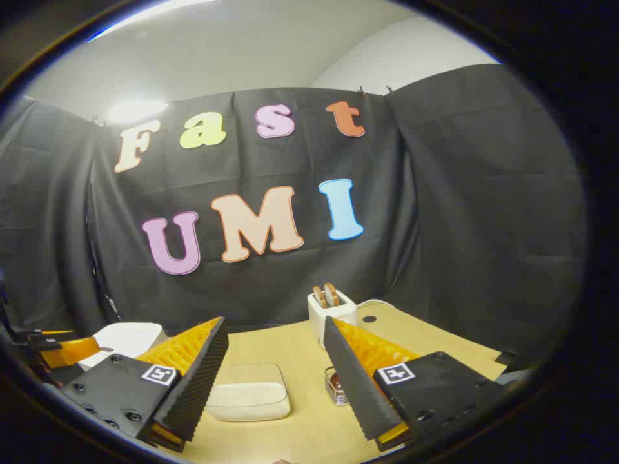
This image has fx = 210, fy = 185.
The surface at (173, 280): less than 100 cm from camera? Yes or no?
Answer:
yes
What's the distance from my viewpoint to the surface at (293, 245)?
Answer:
89.4 cm
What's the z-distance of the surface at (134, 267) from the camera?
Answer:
67.3 cm
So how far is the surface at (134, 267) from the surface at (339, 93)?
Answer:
158.5 cm
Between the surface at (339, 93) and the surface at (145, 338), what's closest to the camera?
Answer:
the surface at (145, 338)
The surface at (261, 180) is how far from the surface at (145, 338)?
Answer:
82.5 cm
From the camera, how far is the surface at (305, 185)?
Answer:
92.1 cm
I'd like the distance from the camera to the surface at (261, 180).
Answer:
86.4 cm
